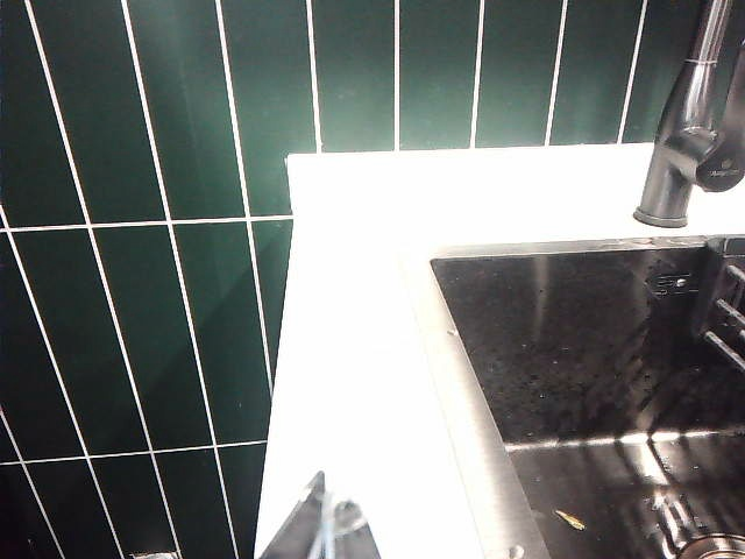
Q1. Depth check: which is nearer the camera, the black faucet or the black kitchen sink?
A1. the black faucet

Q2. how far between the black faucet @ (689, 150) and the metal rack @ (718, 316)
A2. 13.8 cm

